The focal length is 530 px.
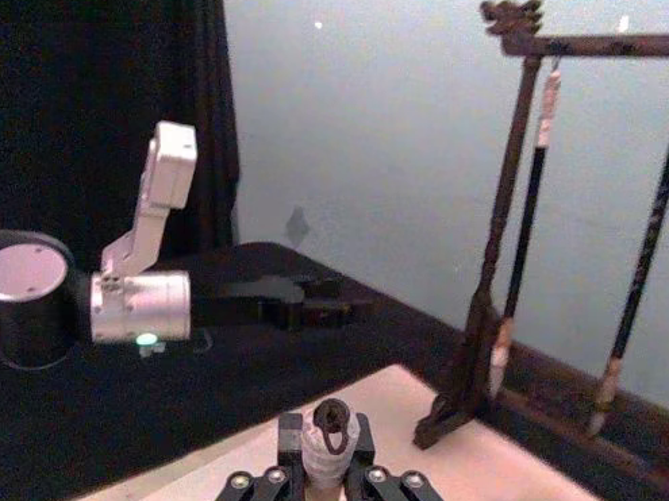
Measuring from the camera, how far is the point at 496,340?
44.8 centimetres

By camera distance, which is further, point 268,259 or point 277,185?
point 277,185

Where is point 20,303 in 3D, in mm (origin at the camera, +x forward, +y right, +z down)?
(343, -211, 36)

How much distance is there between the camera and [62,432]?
0.464 m

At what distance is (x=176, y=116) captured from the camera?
992 millimetres

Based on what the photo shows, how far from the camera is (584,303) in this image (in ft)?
1.875

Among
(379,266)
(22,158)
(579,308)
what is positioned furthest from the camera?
(22,158)

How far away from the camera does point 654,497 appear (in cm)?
43.9

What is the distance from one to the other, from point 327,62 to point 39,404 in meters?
0.593

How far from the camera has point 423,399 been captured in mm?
545

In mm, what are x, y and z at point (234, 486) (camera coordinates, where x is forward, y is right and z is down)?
(129, -25, 59)

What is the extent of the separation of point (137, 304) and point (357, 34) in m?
0.519

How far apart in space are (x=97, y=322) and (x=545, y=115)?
35.5 centimetres

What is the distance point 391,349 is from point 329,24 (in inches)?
18.64

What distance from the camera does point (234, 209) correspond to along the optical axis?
1087 mm

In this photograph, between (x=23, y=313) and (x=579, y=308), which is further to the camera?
(x=579, y=308)

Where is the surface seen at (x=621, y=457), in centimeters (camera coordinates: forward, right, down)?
(39.6, 20.8, 15.1)

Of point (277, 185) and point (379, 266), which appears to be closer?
point (379, 266)

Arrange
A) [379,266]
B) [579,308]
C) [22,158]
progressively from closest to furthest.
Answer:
[579,308] → [379,266] → [22,158]

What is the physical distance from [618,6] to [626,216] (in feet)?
0.626

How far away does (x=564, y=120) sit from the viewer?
0.551 m

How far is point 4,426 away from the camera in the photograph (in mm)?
467

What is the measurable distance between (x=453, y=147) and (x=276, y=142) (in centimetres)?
37.5
